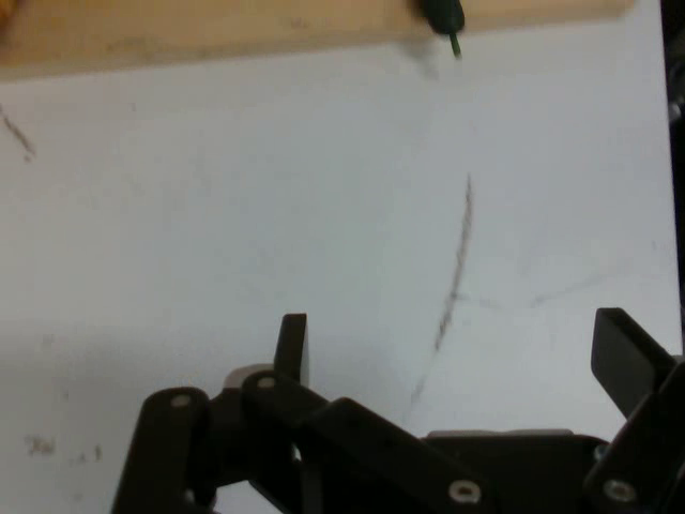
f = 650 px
**Question:** From this vantage point, how far off is the surface at [405, 350]? Report lengths in centimeters.
**Answer:** 34.4

**Question:** From this vantage point, how far off is the surface at [138, 471]? Report lengths in centimeters.
**Answer:** 10.6

**Question:** From this vantage point, how far off is the surface at [456, 366]? Report lengths in centimeters.
**Answer:** 34.4

**Question:** From this vantage point, how far off is the surface at [560, 496]? Report lengths in centimeters.
**Answer:** 10.2

**Question:** From this vantage point, how far off is the surface at [564, 53]? Report lengths in centimeters.
**Answer:** 38.1

